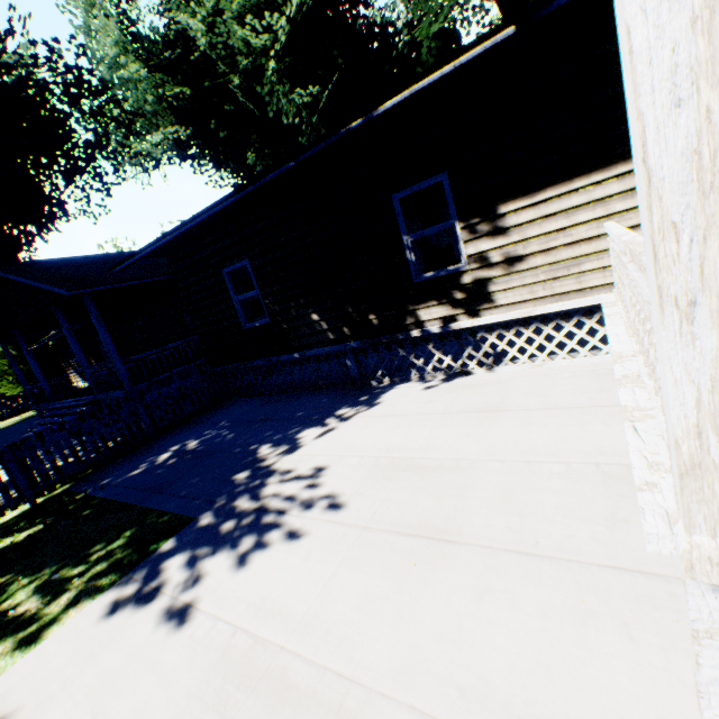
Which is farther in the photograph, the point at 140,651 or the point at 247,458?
the point at 247,458

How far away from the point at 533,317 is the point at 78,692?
6.84m

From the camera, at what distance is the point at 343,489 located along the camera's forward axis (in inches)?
173

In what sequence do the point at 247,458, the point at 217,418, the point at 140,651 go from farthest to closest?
the point at 217,418, the point at 247,458, the point at 140,651

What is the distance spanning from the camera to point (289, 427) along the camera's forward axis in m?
7.07

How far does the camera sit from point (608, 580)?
2393 mm

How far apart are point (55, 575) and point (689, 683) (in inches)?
238

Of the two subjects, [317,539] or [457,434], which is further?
[457,434]

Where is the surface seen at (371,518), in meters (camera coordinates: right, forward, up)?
(0.12, 3.71, -1.64)

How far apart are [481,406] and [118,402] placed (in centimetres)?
830

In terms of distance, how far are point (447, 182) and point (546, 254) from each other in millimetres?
1951

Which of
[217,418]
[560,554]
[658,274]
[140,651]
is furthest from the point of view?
[217,418]

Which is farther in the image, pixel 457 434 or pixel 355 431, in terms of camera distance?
pixel 355 431

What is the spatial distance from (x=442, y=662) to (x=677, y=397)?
210 cm

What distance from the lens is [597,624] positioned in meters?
2.16

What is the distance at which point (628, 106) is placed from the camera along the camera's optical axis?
1087 millimetres

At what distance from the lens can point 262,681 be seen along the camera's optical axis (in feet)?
7.98

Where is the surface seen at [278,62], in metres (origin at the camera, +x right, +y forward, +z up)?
(-5.93, 26.19, 21.65)

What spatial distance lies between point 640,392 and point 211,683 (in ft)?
11.8

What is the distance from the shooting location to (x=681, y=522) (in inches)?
52.4

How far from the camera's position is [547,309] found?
18.7 ft

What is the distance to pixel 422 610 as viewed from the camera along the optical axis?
258cm

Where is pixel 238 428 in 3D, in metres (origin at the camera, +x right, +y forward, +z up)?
(-2.68, 7.98, -1.53)
